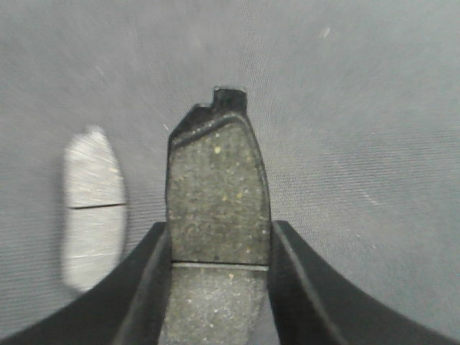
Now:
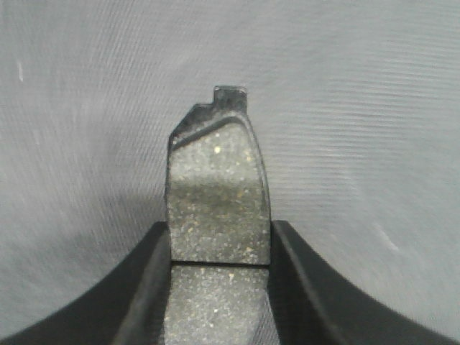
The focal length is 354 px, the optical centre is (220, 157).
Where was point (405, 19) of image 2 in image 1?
[343, 83]
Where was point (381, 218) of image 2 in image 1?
[362, 187]
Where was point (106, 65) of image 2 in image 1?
hidden
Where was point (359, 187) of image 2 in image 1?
[344, 171]
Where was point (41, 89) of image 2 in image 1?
hidden
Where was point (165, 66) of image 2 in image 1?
hidden
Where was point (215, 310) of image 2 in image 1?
moved
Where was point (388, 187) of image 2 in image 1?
[360, 169]
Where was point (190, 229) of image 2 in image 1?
moved
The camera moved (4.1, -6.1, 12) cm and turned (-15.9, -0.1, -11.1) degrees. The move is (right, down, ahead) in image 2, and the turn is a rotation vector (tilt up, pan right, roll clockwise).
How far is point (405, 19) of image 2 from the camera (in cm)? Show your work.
Match in image 1: (343, 83)
Lens distortion: small
Without the rotation = (343, 83) rotated by (15.9, 0.1, 11.1) degrees = (378, 1)
Shift in x = 378 - 405 = -27 px
Pixels from centre = 378 - 220 = 158 px
Depth = (focal length * move right - pixels from centre * move ahead) / shift = (354 * 4.1 - 158 * 12) / (-27) = (1451.4 - 1896) / (-27) = -444.6 / (-27) = 16.5 cm
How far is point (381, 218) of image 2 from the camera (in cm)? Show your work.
Match in image 1: (362, 187)
Lens distortion: small
Without the rotation = (362, 187) rotated by (15.9, 0.1, 11.1) degrees = (364, 116)
Shift in y = 116 - 218 = -102 px
Pixels from centre = 116 - 157 = -41 px
Depth = (focal length * move down - pixels from centre * move ahead) / shift = (354 * (-6.1) - (-41) * 12) / (-102) = (-2159.4 - (-492)) / (-102) = -1667.4 / (-102) = 16.3 cm
